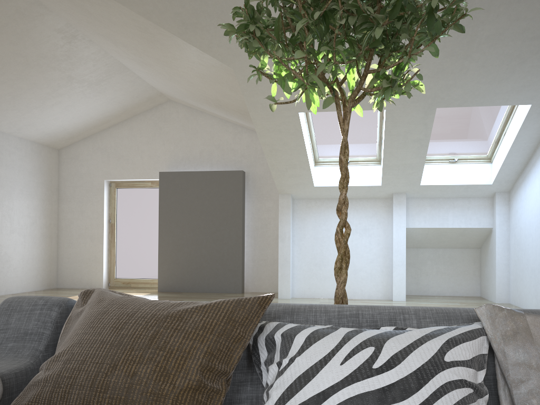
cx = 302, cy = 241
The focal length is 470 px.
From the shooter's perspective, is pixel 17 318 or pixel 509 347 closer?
pixel 509 347

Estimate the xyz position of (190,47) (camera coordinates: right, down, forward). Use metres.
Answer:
(-1.18, -2.03, 4.91)

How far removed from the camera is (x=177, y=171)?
29.6 ft

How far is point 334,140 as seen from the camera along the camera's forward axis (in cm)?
688

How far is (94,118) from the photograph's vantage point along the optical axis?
8.68m

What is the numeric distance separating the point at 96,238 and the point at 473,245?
711 cm

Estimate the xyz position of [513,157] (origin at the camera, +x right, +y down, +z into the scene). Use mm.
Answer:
(2866, -1137, 6341)

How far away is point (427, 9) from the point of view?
1427mm

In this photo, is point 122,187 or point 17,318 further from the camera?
point 122,187

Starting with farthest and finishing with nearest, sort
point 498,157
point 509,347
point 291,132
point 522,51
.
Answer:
point 498,157, point 291,132, point 522,51, point 509,347

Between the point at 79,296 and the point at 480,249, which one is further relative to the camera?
the point at 480,249

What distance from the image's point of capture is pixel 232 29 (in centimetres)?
146

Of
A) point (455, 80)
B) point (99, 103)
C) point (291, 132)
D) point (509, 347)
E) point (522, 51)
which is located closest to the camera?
point (509, 347)

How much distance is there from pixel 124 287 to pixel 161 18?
6146 millimetres

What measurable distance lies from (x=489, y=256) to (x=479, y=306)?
1.13 m

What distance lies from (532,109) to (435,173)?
1914 millimetres

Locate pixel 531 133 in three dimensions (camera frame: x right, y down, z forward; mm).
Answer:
(2850, -1347, 5827)

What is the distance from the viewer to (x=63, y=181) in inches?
369

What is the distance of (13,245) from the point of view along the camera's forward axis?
818 centimetres

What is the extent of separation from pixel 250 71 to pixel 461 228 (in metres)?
4.23

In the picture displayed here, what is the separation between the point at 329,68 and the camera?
145cm

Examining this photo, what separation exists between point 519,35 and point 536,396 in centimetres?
450

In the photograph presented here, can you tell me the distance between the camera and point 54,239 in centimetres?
926
